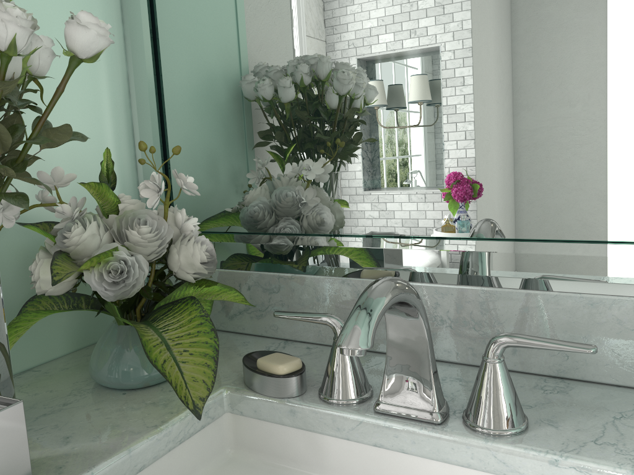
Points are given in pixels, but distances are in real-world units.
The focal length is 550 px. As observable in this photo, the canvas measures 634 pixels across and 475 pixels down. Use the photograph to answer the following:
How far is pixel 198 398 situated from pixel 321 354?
0.29m

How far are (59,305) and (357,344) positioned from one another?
60 cm

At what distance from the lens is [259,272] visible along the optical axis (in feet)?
3.58

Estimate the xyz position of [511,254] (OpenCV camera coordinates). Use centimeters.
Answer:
(30, 6, 84)

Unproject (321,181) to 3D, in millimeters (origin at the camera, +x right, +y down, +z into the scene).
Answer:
(9, -61, 1009)

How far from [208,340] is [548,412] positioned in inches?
18.8

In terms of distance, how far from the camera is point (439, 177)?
0.90m

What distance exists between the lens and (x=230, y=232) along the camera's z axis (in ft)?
3.71

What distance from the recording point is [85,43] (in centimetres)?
70

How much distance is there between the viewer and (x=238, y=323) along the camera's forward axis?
1131 millimetres

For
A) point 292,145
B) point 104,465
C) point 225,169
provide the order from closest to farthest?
point 104,465, point 292,145, point 225,169

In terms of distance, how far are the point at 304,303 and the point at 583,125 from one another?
22.3 inches

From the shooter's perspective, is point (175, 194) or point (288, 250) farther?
point (175, 194)

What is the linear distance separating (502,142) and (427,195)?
146mm

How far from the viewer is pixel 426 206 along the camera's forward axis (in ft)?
3.00

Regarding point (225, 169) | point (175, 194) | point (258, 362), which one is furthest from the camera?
point (175, 194)

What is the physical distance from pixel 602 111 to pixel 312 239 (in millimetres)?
514

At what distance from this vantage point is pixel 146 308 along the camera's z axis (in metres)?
0.95

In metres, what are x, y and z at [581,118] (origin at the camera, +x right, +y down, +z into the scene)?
(0.38, -0.14, 0.79)

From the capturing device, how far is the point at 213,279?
115 cm

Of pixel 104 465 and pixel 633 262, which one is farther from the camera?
pixel 633 262

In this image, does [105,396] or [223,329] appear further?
[223,329]

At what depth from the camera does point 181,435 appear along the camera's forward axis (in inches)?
31.0
